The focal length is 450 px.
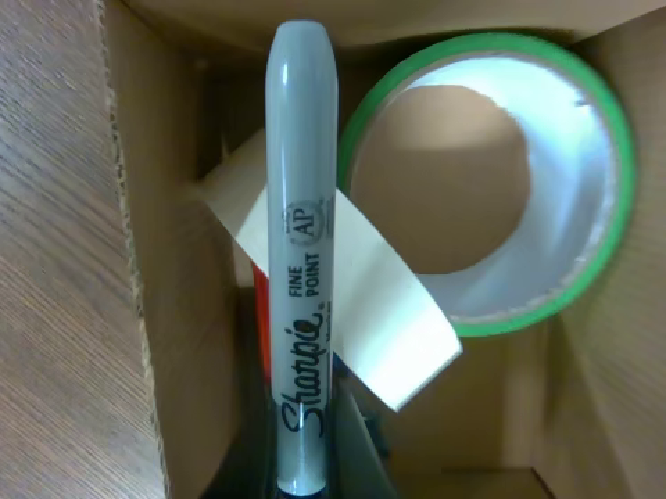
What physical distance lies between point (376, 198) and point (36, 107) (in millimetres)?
142

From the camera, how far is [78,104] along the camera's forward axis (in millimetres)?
172

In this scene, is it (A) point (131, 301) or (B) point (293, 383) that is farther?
(A) point (131, 301)

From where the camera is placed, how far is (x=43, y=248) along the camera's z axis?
0.18 m

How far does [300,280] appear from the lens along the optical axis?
7.4cm

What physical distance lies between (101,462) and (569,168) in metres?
0.24

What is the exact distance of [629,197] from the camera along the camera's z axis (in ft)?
0.51

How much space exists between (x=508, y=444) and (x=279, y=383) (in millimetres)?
177

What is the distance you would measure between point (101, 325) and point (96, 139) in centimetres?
8.0

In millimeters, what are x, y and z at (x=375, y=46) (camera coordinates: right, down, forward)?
(14, -69, 154)

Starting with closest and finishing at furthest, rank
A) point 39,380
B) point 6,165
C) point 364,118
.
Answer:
point 364,118 → point 6,165 → point 39,380

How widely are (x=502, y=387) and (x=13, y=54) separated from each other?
24.9cm

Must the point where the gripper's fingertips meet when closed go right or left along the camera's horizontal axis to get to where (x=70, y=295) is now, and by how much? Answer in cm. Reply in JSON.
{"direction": "left", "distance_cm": 10.8}

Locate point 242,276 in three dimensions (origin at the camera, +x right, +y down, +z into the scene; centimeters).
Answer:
(-3.8, 1.1, 18.5)

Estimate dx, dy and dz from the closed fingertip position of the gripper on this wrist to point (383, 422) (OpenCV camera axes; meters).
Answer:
(0.029, 0.045, 0.115)

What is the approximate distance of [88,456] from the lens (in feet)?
0.67

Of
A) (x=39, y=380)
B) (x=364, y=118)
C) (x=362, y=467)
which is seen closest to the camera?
(x=362, y=467)

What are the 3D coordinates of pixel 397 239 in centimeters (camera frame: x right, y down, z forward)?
(2.7, -0.4, 19.2)

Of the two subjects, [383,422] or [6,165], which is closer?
[6,165]

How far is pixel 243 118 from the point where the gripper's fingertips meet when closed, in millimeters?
121

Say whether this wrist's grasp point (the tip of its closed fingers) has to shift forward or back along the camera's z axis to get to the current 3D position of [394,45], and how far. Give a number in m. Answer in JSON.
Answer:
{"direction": "forward", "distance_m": 0.059}

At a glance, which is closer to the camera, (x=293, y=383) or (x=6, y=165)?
(x=293, y=383)

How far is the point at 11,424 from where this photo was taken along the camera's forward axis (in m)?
0.20

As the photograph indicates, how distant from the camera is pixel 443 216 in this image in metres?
0.19

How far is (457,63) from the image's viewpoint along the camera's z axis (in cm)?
14.9

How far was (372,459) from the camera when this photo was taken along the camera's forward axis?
65 millimetres

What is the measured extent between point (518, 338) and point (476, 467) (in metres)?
0.07
